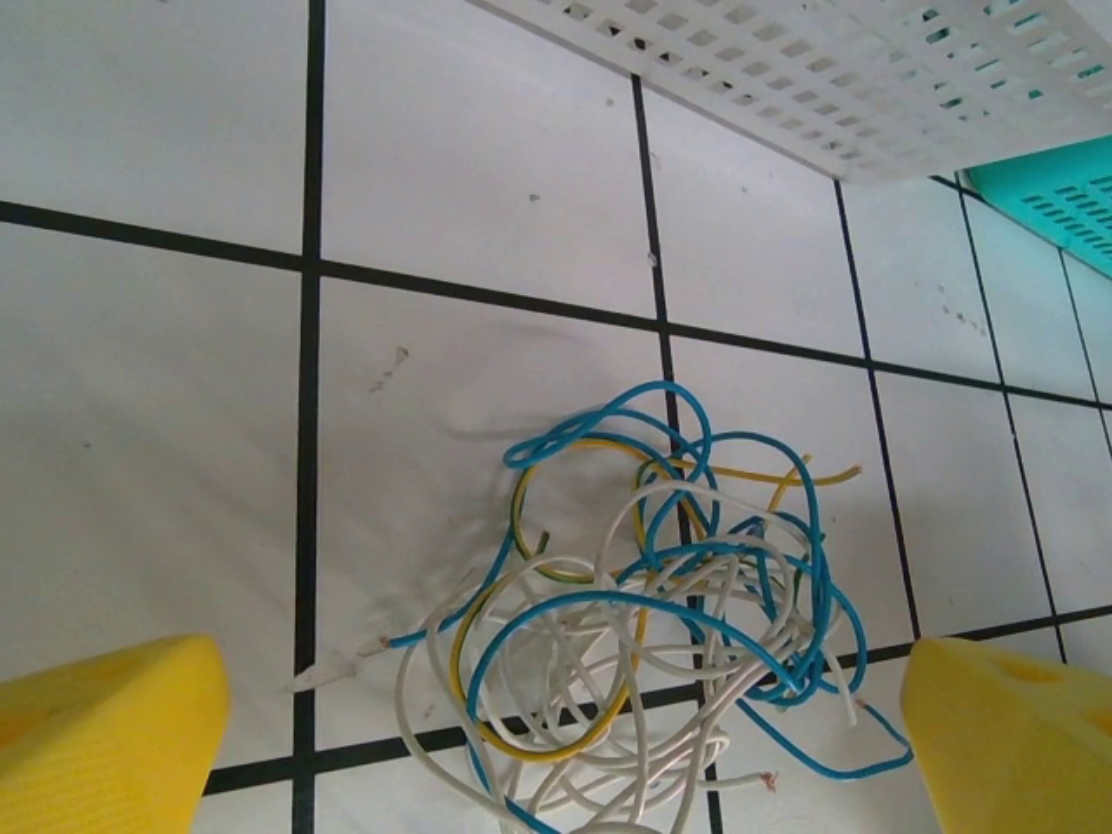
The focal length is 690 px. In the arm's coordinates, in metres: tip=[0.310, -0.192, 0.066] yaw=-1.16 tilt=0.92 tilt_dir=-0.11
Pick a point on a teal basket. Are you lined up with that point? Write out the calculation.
Teal basket: pixel (1055, 191)
Where the gripper would land if lowered vertically: (411, 659)
Error right in the picture: about 0.281 m
Error up in the picture: about 0.198 m
Picture right, in the arm's axes = (cos(yaw), sin(yaw)) = (cos(-1.16), sin(-1.16)) = (0.399, -0.917)
Picture up, in the arm's axes = (-sin(yaw), cos(yaw)) = (0.917, 0.399)
Move = error right * picture right + error up * picture up = 0.281 * (0.399, -0.917) + 0.198 * (0.917, 0.399) = (0.294, -0.179) m
New position = tip + move = (0.310, -0.192) + (0.294, -0.179) = (0.604, -0.371) m
Length of the move = sqrt(0.294^2 + (-0.179)^2) = 0.344 m
Lined up (within 0.02 m)? 0.344 >= 0.02, so no
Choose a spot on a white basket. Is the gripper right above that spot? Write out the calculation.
White basket: pixel (874, 91)
Where the gripper would land if lowered vertically: (411, 659)
Error right in the picture: about 0.110 m
Error up in the picture: about 0.156 m
Picture right, in the arm's axes = (cos(yaw), sin(yaw)) = (cos(-1.16), sin(-1.16)) = (0.399, -0.917)
Picture up, in the arm's axes = (-sin(yaw), cos(yaw)) = (0.917, 0.399)
Move = error right * picture right + error up * picture up = 0.110 * (0.399, -0.917) + 0.156 * (0.917, 0.399) = (0.187, -0.039) m
New position = tip + move = (0.310, -0.192) + (0.187, -0.039) = (0.497, -0.231) m
Length of the move = sqrt(0.187^2 + (-0.039)^2) = 0.191 m
Lined up (within 0.02 m)? 0.191 >= 0.02, so no
